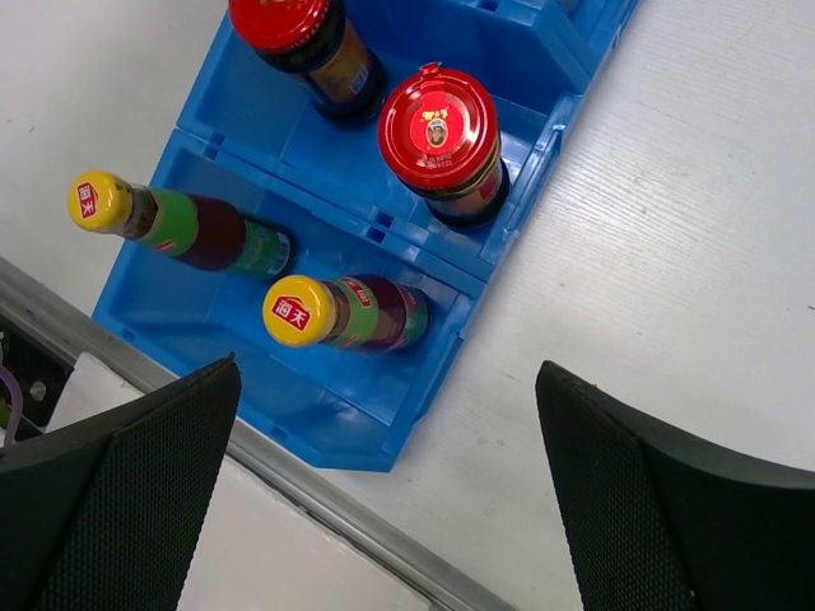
<question>Any idea how far the blue bin seen at <352, 414> is from the red lid seen at <275, 26> (m)? Roughly is fine.</question>
<answer>~0.28 meters</answer>
<question>How far should the jaws open to grab the red-lidded jar seen at <439, 133> (m)? Roughly is fine.</question>
<answer>~0.06 meters</answer>
<question>The red lid seen at <275, 26> — depth (m)? Roughly is fine.</question>
<answer>~0.30 meters</answer>
<question>Figure out whether the blue bin seen at <352, 414> or the red-lidded jar seen at <439, 133> is nearer the camera.</question>
<answer>the red-lidded jar</answer>
